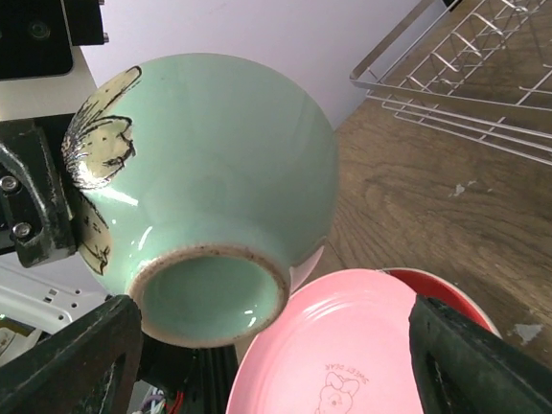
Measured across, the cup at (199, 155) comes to 9.7 cm.
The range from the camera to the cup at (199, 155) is 11.3 cm.
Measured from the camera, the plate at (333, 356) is 31.1 cm away.
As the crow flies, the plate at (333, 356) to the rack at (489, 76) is 40.2 cm.
